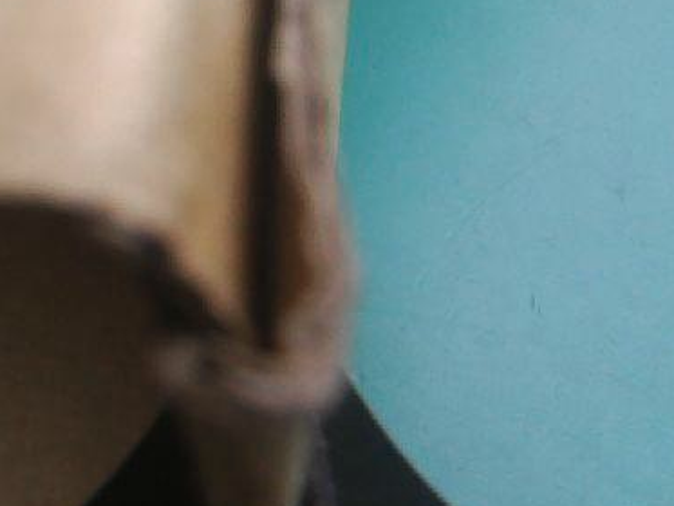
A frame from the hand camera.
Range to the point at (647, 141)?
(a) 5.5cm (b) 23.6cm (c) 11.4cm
b
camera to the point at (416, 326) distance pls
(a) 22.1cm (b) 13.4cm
a
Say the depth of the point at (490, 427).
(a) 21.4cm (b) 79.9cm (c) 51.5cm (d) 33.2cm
a
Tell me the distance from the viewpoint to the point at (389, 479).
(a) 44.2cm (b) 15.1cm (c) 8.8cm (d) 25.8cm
c
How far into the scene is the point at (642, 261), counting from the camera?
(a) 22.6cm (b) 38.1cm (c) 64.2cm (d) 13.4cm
a
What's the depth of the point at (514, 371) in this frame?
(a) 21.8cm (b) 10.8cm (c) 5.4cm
a
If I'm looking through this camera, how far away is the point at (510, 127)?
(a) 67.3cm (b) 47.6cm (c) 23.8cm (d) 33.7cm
c
